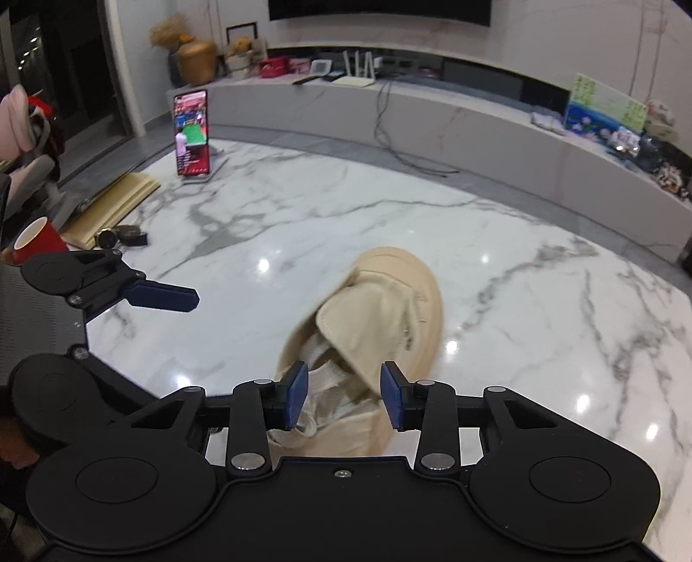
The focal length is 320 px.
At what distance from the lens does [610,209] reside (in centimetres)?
101.0

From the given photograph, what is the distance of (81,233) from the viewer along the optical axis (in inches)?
16.78

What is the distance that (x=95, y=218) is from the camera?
448 mm

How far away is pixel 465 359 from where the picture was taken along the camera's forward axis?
0.950 feet

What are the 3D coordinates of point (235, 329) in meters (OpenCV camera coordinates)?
(-0.112, 0.039, 0.321)

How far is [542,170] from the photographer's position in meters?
1.112

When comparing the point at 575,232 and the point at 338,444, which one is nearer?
the point at 338,444

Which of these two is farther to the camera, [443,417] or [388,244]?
[388,244]

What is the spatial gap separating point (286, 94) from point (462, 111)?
0.927 m

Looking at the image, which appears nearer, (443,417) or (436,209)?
(443,417)

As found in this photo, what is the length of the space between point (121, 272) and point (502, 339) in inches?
13.25

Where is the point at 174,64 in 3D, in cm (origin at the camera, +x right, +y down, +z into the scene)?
(-124.2, -167.8, 171.0)

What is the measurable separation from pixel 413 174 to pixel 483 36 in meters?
0.777

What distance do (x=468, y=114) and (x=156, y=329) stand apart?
134.5 cm

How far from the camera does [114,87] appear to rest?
5.576ft

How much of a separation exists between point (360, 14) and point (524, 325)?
65.21 inches

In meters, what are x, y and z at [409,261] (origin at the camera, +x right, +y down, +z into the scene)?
(0.061, -0.027, 0.293)

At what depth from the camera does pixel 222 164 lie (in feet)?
1.899

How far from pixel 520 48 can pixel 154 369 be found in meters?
1.658

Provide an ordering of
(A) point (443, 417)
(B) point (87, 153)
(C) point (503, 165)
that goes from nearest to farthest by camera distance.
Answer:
1. (A) point (443, 417)
2. (C) point (503, 165)
3. (B) point (87, 153)

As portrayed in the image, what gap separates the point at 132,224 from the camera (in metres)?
0.466

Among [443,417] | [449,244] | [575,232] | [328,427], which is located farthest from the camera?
[575,232]

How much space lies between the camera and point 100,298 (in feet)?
0.474
